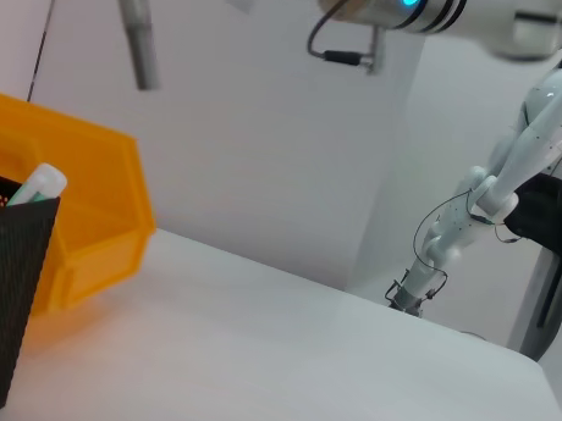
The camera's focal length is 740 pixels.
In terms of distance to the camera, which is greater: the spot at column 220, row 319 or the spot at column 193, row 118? spot at column 193, row 118
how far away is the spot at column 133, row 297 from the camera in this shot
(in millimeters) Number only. 575
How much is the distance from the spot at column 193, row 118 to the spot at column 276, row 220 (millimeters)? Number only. 143
